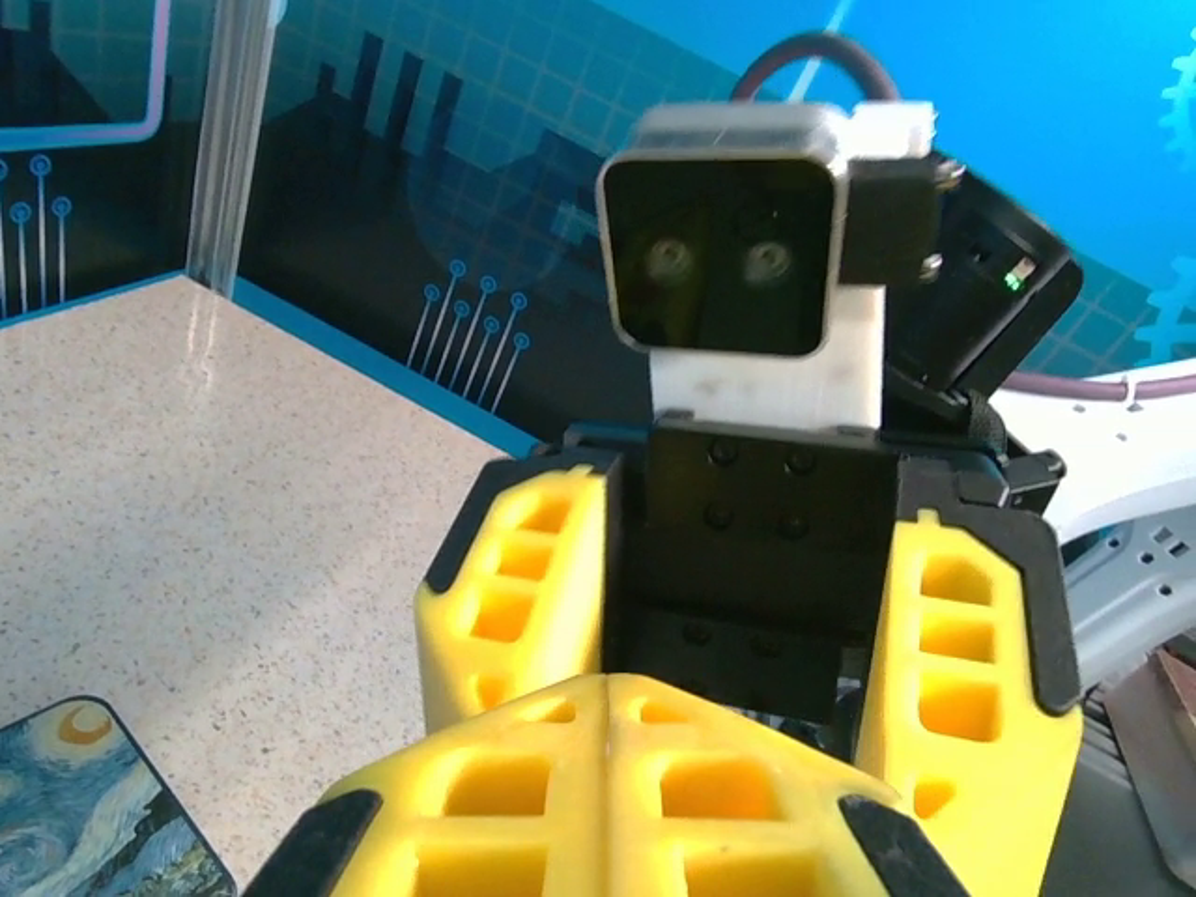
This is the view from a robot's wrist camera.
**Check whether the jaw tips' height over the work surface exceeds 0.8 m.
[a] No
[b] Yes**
a

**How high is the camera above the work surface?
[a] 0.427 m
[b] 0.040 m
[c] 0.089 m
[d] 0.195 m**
a

